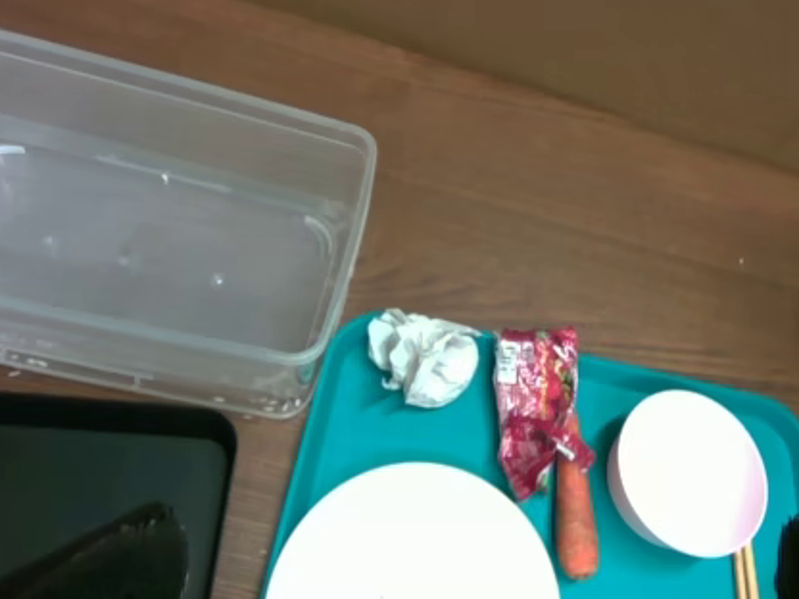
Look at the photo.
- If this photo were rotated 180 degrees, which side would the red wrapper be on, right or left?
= left
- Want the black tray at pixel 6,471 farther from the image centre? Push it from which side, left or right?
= right
